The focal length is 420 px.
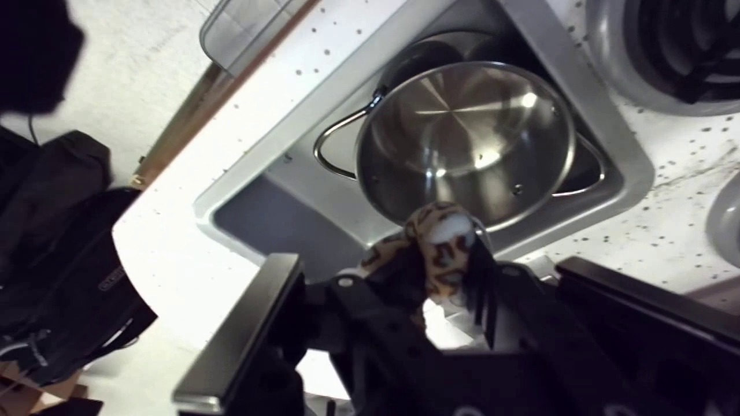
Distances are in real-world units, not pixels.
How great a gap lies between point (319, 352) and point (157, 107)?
0.865 metres

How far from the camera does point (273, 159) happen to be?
0.246m

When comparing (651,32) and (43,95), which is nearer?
(651,32)

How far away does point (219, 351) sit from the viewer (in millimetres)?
94

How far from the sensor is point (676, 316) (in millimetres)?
110

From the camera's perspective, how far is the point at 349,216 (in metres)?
0.368

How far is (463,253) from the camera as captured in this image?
142mm

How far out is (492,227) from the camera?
27.9 centimetres

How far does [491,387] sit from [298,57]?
17.3 cm

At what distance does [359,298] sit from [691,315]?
85mm

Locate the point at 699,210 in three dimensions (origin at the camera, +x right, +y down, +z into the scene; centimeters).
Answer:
(20.2, 0.0, 26.0)

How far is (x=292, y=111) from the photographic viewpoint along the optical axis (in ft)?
0.731

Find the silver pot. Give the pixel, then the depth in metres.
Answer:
(462, 132), 0.254 metres

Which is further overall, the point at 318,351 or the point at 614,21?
the point at 614,21

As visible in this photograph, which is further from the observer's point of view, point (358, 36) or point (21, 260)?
point (21, 260)

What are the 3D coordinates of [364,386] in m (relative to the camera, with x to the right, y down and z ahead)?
(-0.001, 0.042, 0.100)

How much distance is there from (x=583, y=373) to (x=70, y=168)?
105.5 cm

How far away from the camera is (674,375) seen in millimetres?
113
